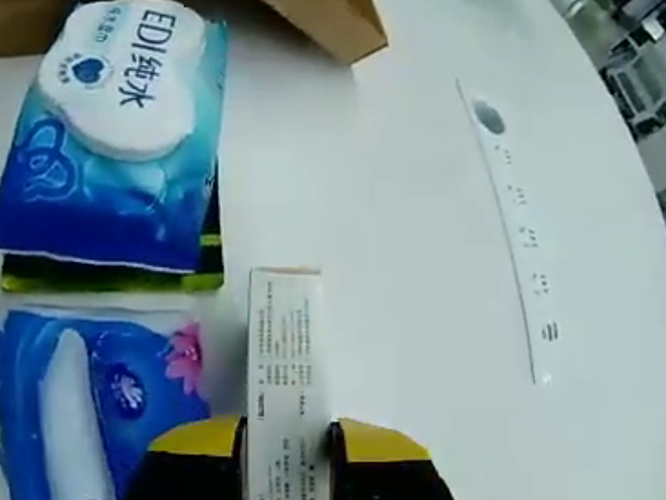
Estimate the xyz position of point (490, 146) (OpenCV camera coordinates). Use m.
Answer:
(0.152, -0.097, 0.336)

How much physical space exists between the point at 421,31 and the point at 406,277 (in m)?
0.288

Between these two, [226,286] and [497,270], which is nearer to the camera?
[226,286]

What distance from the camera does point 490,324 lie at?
10.28 inches

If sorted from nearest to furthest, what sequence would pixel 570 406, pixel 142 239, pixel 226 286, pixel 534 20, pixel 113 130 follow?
pixel 113 130, pixel 142 239, pixel 226 286, pixel 570 406, pixel 534 20

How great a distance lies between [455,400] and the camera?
228mm

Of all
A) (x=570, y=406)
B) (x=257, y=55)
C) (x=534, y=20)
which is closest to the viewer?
(x=257, y=55)

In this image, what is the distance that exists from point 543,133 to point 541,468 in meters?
0.363

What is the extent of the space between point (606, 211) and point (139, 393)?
1.810ft

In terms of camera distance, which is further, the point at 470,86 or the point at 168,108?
the point at 470,86

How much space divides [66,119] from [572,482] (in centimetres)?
44.3

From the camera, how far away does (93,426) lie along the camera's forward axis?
0.095 metres

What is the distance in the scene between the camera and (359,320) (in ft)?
0.715

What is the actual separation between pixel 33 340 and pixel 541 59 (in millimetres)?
708

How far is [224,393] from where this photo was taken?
173 mm

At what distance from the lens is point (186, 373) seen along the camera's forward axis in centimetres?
12.9

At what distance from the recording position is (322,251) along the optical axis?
0.223 metres

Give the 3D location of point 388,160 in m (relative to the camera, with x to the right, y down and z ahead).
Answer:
(0.041, -0.064, 0.270)

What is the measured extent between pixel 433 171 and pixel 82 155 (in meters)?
0.241

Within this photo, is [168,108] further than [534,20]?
No

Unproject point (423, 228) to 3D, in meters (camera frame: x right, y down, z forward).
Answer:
(0.063, -0.015, 0.262)

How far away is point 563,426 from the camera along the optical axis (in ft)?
0.876

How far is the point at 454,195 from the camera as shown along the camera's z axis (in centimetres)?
28.8
